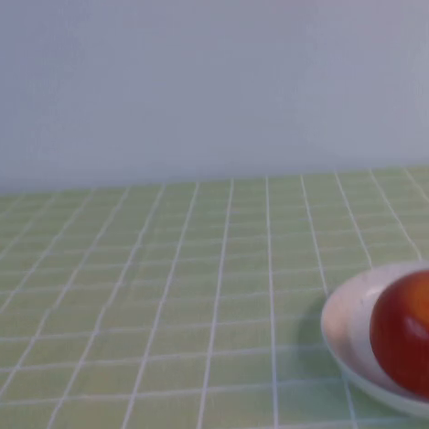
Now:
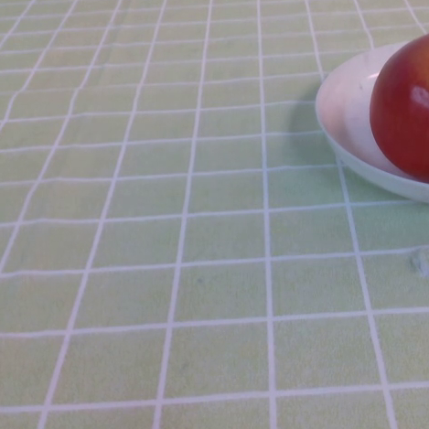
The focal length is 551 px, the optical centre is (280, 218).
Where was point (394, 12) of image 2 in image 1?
[388, 231]
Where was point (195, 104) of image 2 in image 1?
[211, 319]
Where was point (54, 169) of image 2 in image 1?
[78, 386]
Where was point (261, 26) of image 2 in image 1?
[270, 243]
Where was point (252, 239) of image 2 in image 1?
out of view
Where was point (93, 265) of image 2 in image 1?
out of view
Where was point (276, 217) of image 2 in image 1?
out of view
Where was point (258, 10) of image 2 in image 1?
[268, 229]
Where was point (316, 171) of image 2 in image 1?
[323, 387]
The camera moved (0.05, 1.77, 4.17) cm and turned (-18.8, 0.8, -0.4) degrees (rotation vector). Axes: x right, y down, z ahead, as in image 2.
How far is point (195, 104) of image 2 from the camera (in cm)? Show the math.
Match in image 1: (211, 319)
Lens distortion: small
With the camera's turn undone = (211, 319) rotated by (18.8, -0.8, 0.4) degrees = (203, 136)
Parallax in y = 136 - 104 = 32 px
Pixels from centre = 136 - 218 = -82 px
Depth = (focal length * move down - pixels from centre * move ahead) / parallax = (551 * 1.77 - (-82) * 4.17) / 32 = (975.27 - (-341.94)) / 32 = 1317.21 / 32 = 41.2 cm
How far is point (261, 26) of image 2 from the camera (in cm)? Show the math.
Match in image 1: (270, 243)
Lens distortion: small
With the camera's turn undone = (270, 243) rotated by (18.8, -0.8, 0.4) degrees = (262, 58)
Parallax in y = 58 - 26 = 32 px
Pixels from centre = 58 - 218 = -160 px
Depth = (focal length * move down - pixels from centre * move ahead) / parallax = (551 * 1.77 - (-160) * 4.17) / 32 = (975.27 - (-667.2)) / 32 = 1642.47 / 32 = 51.3 cm
